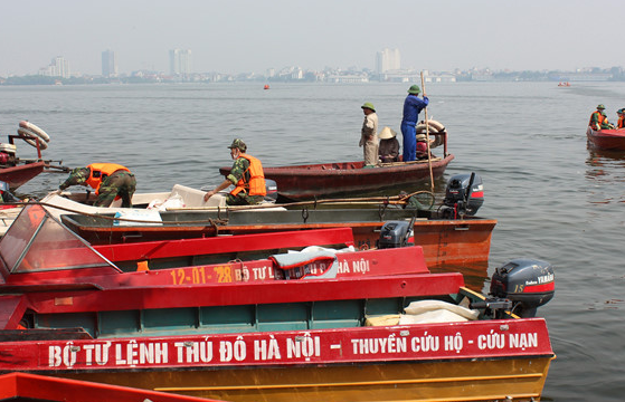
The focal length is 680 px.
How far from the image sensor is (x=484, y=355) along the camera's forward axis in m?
6.25

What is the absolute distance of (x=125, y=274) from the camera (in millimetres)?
7426

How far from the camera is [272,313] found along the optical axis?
23.7 feet

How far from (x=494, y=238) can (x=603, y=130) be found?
15457 mm

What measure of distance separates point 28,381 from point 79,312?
6.24 feet

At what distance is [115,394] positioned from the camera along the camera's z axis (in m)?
4.95

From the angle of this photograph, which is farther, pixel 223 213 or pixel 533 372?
pixel 223 213

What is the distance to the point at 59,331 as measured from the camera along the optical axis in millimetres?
5887

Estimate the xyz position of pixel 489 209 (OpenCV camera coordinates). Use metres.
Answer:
(4.52, 0.22, 17.28)

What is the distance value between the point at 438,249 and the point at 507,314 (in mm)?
4095

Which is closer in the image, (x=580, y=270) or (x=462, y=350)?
(x=462, y=350)

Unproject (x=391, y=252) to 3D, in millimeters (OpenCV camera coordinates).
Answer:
(1000, 654, 8567)

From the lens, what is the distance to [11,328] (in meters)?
6.15

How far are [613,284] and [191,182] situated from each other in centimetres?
1418

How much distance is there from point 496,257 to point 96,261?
7913 millimetres

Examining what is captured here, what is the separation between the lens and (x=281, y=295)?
23.2 ft

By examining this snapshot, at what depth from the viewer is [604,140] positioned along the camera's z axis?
26.4 meters

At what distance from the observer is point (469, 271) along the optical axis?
1095 cm

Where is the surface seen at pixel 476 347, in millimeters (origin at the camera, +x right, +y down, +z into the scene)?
(1509, 1350, 6236)

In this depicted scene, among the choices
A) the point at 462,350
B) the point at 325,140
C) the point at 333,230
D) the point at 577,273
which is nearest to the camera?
the point at 462,350

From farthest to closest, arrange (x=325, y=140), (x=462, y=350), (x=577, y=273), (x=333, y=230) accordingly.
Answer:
1. (x=325, y=140)
2. (x=577, y=273)
3. (x=333, y=230)
4. (x=462, y=350)

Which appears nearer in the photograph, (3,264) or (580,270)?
(3,264)

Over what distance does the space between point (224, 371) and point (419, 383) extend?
1789mm
